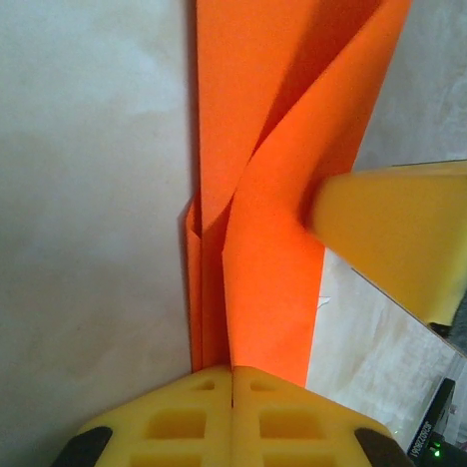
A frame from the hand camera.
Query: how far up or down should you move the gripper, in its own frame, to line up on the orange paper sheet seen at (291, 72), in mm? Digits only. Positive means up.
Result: 68
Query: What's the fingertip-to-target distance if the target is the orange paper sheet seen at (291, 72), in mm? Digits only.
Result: 73
